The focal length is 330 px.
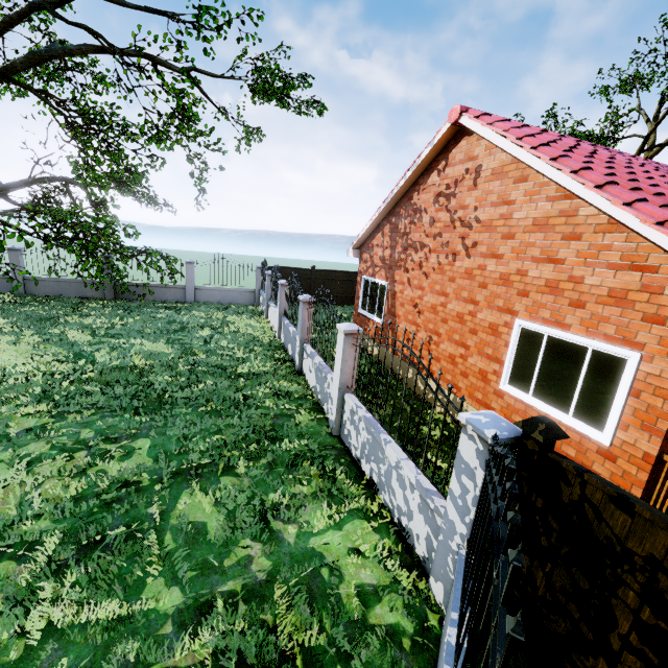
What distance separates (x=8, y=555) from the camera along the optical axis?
395 cm

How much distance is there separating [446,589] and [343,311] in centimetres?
1603

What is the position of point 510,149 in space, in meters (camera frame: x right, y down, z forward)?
(3.17, -3.30, 5.98)

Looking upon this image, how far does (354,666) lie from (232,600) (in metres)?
1.46

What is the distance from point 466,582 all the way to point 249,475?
3.78 m

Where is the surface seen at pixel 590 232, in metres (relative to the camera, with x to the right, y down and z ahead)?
(3.84, -1.53, 5.01)

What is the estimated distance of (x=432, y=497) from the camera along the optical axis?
4078 millimetres

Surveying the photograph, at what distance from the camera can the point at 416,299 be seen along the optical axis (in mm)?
9242

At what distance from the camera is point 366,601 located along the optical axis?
3795mm

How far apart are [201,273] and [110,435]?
30268 mm

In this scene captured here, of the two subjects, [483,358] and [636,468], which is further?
[483,358]

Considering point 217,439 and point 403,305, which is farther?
point 403,305

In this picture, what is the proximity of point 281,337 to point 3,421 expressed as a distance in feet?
26.2

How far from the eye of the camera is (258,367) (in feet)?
33.1

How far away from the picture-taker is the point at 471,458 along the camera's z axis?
3.32 metres

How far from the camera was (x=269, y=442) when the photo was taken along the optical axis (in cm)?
636

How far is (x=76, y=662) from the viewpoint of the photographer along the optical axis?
10.2 feet

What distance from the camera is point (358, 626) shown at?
3.54 m

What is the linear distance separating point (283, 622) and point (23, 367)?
931 centimetres

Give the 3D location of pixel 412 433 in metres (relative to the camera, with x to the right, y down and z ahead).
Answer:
(1.70, 2.16, 7.22)

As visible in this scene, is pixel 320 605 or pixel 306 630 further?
pixel 320 605

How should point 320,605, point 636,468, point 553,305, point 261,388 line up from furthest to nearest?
point 261,388 > point 553,305 > point 636,468 > point 320,605

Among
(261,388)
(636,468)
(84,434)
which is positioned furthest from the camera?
(261,388)
